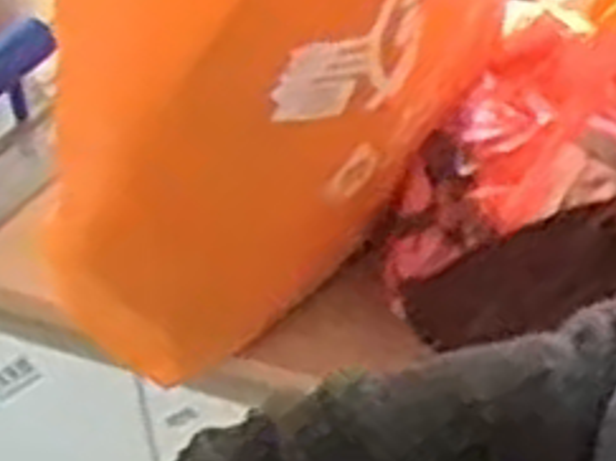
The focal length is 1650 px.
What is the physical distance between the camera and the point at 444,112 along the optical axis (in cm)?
85.6

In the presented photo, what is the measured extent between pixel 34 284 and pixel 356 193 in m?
0.240

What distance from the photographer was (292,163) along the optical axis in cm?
77.7

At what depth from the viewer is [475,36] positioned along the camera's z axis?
85.7cm

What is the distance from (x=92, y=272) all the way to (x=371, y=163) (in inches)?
8.29

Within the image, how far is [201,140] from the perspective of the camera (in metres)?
0.791

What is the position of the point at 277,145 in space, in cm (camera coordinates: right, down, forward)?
(-1.4, -4.0, 76.9)

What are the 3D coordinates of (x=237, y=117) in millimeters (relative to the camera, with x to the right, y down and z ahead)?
(-33, -52, 763)

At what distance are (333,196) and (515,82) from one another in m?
0.153

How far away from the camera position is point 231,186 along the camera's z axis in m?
0.810

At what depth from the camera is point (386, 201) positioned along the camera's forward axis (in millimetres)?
828

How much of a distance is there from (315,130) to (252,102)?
0.106 feet

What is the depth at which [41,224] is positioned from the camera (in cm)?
93.6

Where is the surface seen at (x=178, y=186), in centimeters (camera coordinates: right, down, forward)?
(-6.5, -2.2, 83.5)

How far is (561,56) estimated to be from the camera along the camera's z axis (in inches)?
34.15

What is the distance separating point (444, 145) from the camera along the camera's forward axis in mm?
843
